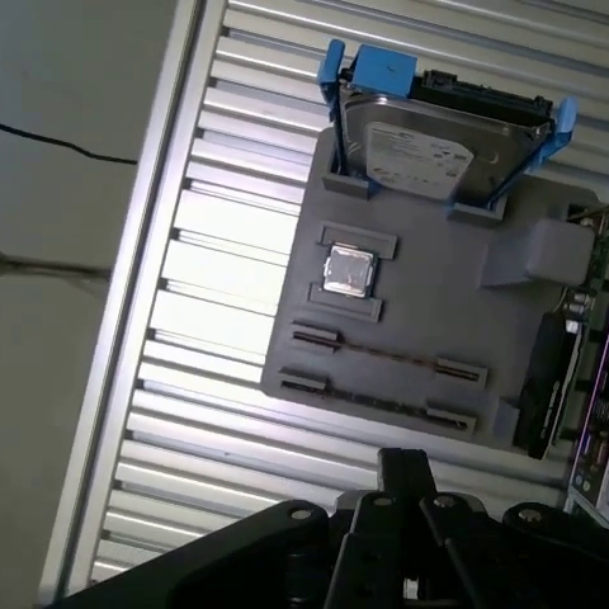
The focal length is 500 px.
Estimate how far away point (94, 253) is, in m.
1.155
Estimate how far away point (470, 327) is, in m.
0.373
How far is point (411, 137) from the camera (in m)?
0.259
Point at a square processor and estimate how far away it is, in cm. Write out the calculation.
Location: (348, 265)
Edge pixels: (324, 265), (373, 277)
Span in the image = sqrt((373 - 324)^2 + (277 - 265)^2) = 50 px
Physical span ≈ 3.6 cm
Distance = focal length * physical span / span in the image = 500 * 3.6 / 50 = 36.0 cm
